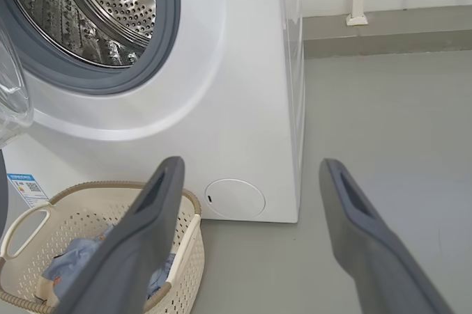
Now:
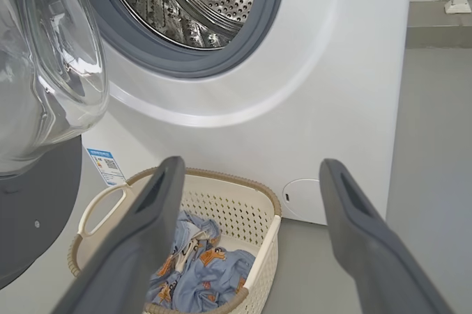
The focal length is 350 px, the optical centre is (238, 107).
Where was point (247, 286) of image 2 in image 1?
[169, 280]
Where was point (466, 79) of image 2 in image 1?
[367, 81]
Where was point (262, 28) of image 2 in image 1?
[165, 45]
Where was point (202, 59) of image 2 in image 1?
[116, 76]
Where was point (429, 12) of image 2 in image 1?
[332, 25]
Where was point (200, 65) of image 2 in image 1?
[114, 81]
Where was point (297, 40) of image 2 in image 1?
[198, 55]
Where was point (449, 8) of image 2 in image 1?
[349, 20]
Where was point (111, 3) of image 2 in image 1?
[21, 28]
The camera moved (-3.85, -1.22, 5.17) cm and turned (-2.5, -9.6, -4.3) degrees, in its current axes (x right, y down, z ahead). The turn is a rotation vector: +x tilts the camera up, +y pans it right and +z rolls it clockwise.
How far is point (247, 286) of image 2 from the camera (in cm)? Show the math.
Same point in image 1: (169, 280)
Lens distortion: small
With the camera's turn undone = (169, 280) rotated by (2.5, 9.6, 4.3) degrees = (218, 255)
Shift in y = 255 - 286 = -31 px
Pixels from centre = 255 - 107 = 148 px
Depth = (focal length · move down - pixels from centre · move ahead) / shift = (350 · (-1.22) - 148 · 5.17) / (-31) = (-427 - 765.16) / (-31) = -1192.16 / (-31) = 38.5 cm
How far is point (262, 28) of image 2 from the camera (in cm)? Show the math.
Same point in image 1: (165, 45)
Lens distortion: small
With the camera's turn undone = (165, 45) rotated by (2.5, 9.6, 4.3) degrees = (230, 27)
Shift in x = 230 - 262 = -32 px
Pixels from centre = 230 - 238 = -8 px
Depth = (focal length · move right - pixels from centre · move ahead) / shift = (350 · (-3.85) - (-8) · 5.17) / (-32) = (-1347.5 - (-41.36)) / (-32) = -1306.14 / (-32) = 40.8 cm
